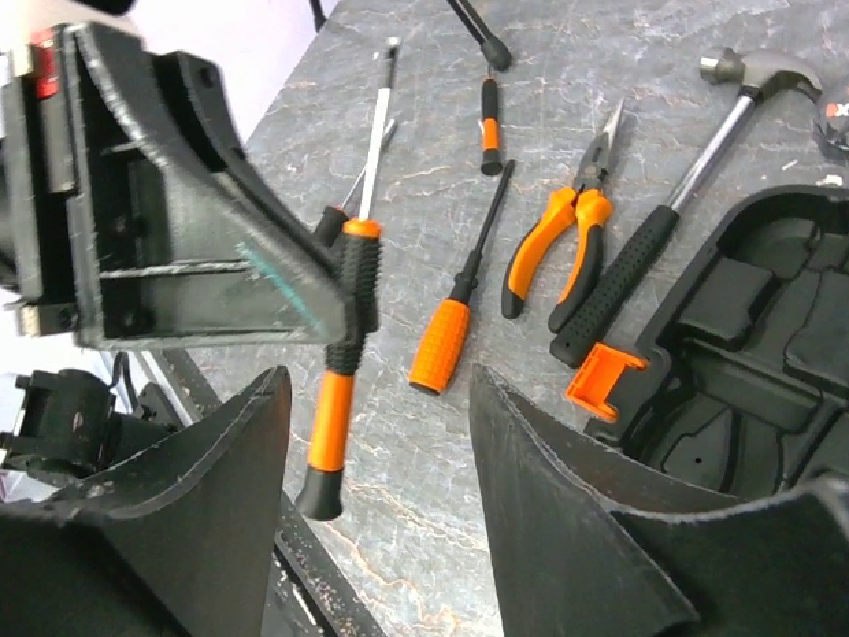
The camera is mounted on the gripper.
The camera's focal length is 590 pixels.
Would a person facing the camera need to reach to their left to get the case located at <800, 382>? yes
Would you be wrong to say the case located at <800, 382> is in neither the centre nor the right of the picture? yes
